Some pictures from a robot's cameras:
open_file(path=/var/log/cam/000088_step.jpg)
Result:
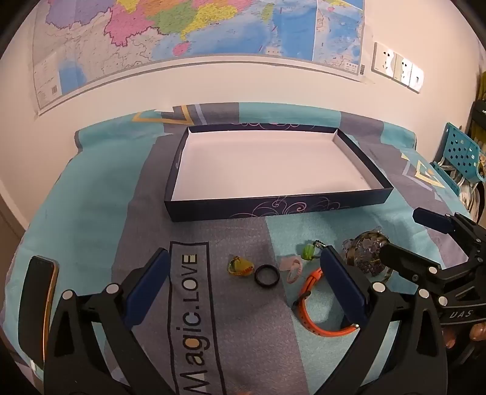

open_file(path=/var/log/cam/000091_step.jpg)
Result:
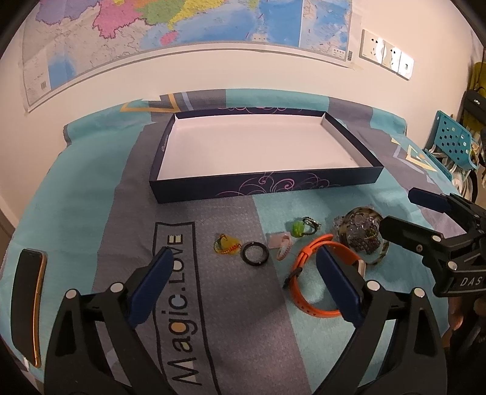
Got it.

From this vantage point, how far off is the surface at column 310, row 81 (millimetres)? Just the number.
365
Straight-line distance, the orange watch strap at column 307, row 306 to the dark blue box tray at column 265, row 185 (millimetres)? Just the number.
124
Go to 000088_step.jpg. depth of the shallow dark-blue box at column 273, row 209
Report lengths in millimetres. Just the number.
198
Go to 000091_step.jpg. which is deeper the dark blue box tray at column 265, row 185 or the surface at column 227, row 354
dark blue box tray at column 265, row 185
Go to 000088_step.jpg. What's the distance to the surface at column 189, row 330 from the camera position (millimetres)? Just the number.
116
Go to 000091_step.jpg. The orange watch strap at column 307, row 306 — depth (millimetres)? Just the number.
113
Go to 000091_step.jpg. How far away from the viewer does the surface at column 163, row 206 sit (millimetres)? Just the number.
184
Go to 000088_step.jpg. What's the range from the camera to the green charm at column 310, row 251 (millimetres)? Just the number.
166
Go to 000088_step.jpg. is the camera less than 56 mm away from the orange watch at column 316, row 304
No
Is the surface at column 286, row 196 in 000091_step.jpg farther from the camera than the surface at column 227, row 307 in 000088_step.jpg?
Yes
